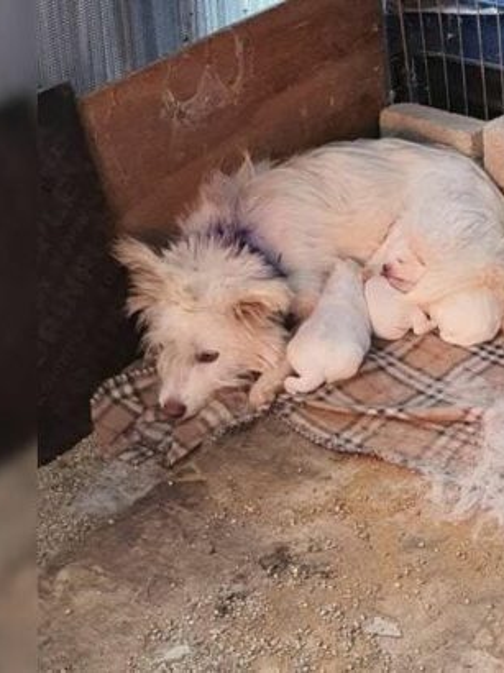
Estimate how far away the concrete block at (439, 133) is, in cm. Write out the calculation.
Opposite edges: (379, 115), (482, 141)
Real size ≈ 29.9 cm
Size in the image = √((482 − 379)² + (141 − 115)²) = 106 px
Focal length ≈ 1350 px
Distance from the camera = focal length × real size ÷ size in the image = 1350 × 29.9 ÷ 106 = 380.8 cm
